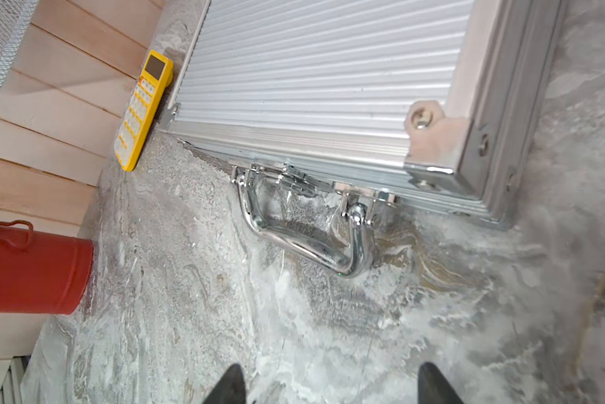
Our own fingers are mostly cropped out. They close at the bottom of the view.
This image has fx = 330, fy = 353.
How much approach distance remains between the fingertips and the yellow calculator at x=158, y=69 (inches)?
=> 14 inches.
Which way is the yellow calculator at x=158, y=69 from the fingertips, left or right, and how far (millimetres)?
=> 219 millimetres left, roughly.
